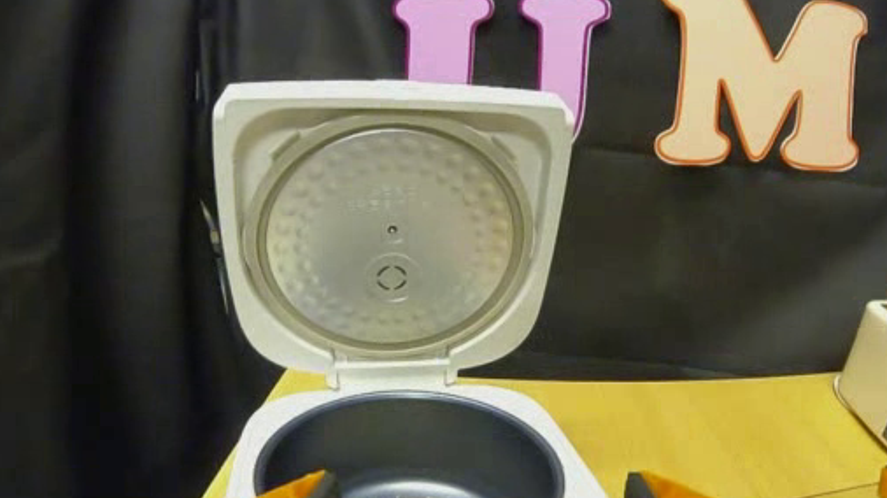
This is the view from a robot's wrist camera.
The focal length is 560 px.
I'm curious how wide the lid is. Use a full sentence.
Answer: The breadth of the lid is about 23.1 centimetres.
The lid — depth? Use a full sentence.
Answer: Looking through the camera, the lid is about 35.8 centimetres away.
